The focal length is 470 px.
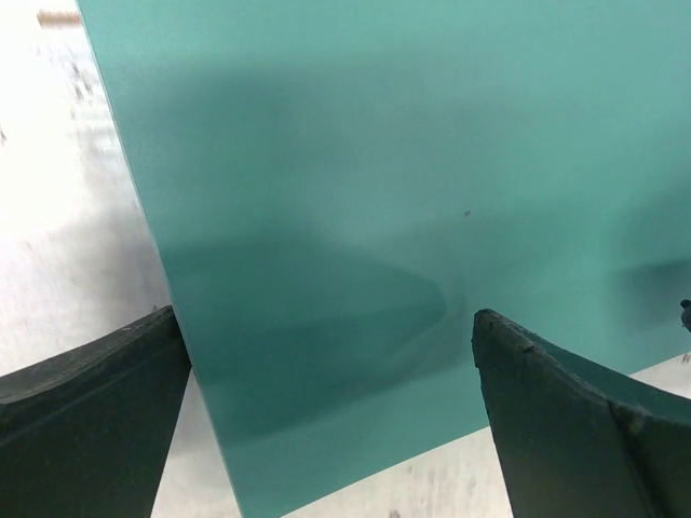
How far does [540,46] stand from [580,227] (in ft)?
0.219

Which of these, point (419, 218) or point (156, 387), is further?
point (419, 218)

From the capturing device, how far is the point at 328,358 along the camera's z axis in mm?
155

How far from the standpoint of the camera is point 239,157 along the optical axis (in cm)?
12.9

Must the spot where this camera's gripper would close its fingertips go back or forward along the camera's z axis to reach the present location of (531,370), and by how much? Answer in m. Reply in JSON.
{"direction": "back", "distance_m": 0.048}

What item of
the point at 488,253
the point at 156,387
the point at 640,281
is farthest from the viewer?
the point at 640,281

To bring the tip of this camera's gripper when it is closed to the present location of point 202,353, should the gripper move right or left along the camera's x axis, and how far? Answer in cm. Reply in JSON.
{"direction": "left", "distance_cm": 3.8}

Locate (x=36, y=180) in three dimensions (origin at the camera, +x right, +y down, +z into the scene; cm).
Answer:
(-8.7, -2.2, 13.0)

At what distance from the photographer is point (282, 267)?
0.462ft

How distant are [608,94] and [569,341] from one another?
0.096m

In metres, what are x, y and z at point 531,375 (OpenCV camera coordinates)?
(0.041, 0.025, 0.101)

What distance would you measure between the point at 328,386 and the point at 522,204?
0.093m

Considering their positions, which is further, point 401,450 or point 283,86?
point 401,450

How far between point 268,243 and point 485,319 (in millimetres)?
67

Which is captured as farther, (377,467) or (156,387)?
(377,467)

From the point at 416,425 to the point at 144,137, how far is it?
135 mm

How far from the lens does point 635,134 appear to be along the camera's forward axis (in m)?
0.173

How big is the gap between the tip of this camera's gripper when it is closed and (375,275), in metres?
0.020

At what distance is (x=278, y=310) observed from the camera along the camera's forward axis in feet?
0.473

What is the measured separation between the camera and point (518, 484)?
0.355ft

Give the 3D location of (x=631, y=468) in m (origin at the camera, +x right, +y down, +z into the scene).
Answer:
(0.041, 0.030, 0.065)

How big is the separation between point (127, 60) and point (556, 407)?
0.125m

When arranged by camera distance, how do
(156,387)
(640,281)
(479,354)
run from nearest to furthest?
(156,387) < (479,354) < (640,281)

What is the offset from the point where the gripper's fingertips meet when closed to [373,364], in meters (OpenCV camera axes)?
(0.014, 0.018, 0.012)

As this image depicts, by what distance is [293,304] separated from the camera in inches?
5.72

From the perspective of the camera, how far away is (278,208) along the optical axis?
136mm

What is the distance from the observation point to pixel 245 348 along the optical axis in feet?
0.472
